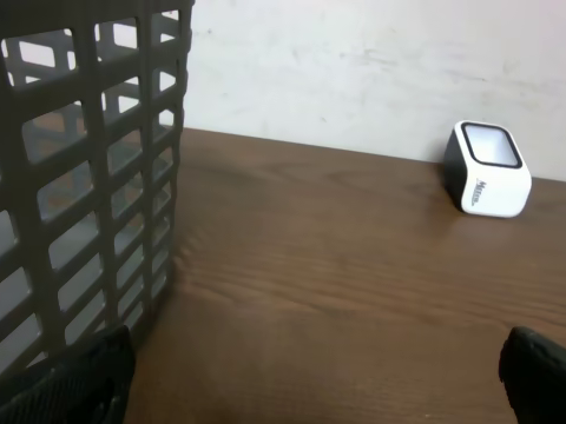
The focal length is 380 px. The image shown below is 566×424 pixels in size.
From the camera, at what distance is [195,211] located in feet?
1.366

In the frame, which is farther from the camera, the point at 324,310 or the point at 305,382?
the point at 324,310

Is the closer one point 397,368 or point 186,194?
point 397,368

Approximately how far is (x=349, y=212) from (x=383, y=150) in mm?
186

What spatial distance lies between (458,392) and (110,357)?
26.3 centimetres

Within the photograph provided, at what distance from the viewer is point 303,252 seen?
14.87 inches

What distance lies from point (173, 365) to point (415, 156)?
46.8 cm

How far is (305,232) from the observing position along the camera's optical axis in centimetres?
40.6

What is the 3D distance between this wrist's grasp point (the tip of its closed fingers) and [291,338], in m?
0.208

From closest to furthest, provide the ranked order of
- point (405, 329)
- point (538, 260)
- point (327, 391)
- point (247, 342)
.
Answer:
1. point (327, 391)
2. point (247, 342)
3. point (405, 329)
4. point (538, 260)

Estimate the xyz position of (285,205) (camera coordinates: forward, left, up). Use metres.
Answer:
(0.445, -0.004, 0.007)

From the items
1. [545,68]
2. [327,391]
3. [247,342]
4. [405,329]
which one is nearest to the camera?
[327,391]

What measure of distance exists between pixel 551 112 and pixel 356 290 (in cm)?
43.8

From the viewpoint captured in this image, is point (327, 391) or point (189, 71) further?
point (189, 71)

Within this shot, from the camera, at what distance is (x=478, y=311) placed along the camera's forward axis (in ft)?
1.099

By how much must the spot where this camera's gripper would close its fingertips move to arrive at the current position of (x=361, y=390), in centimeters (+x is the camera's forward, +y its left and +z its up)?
(16.7, -4.8, -9.1)

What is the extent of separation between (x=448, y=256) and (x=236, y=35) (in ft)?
1.286

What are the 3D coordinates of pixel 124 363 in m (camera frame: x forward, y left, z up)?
(0.096, 0.038, -0.037)

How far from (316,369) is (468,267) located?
21.1 cm

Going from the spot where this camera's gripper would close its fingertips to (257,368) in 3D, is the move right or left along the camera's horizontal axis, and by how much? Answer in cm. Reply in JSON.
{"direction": "left", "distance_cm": 2.5}

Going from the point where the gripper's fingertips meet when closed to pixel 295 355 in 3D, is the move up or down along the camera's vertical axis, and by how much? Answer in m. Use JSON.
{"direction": "down", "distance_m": 0.072}

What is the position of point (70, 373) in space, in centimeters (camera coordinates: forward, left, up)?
(7.6, 4.0, -3.1)

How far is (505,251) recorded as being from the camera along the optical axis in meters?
0.415

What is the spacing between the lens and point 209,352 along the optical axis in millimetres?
277

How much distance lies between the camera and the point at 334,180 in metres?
0.506

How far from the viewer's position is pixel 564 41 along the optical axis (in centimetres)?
48.3

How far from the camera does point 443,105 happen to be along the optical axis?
21.34 inches
